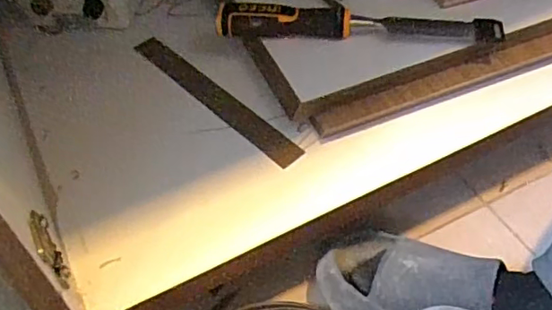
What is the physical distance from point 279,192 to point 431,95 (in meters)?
0.173

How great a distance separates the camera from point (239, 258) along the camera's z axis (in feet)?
1.460

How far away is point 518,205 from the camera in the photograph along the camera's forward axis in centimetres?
63.2

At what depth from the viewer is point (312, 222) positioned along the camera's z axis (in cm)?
46.1

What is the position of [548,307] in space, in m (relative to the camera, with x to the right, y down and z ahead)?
(0.216, 0.121, 0.452)

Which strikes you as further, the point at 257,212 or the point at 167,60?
the point at 167,60

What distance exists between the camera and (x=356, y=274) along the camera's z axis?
519mm

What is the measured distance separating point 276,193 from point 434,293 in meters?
0.157

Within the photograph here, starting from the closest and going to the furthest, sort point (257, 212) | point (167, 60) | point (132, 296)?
point (132, 296) < point (257, 212) < point (167, 60)

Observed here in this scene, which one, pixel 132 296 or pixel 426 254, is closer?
pixel 132 296

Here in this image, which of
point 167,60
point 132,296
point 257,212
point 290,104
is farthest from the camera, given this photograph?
point 167,60

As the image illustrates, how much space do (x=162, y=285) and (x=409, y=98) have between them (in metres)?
0.277

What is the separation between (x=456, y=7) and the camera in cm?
57.3

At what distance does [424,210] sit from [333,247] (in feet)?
0.486

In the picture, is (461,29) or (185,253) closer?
(185,253)

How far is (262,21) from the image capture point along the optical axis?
1.777 ft

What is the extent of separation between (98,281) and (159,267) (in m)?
0.050

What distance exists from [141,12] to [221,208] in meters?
0.300

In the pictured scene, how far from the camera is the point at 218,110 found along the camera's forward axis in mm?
555

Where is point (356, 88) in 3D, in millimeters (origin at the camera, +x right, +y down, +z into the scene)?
(73, -61, 518)

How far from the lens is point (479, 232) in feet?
2.020

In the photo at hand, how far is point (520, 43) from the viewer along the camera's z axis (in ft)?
1.823

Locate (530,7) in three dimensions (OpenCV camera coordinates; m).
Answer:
(0.259, -0.150, 0.583)
